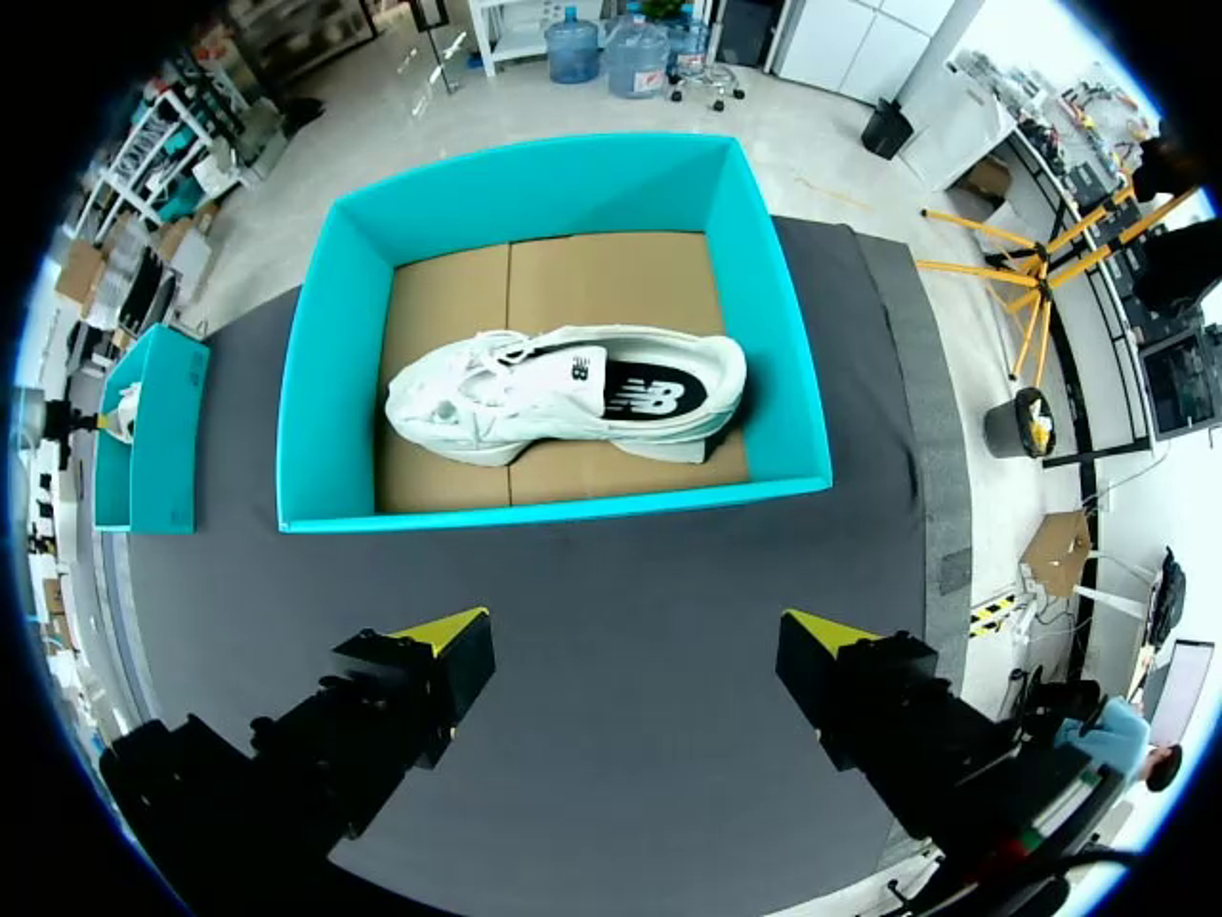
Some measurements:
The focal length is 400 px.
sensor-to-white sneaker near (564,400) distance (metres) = 0.252
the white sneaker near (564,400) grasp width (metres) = 0.077
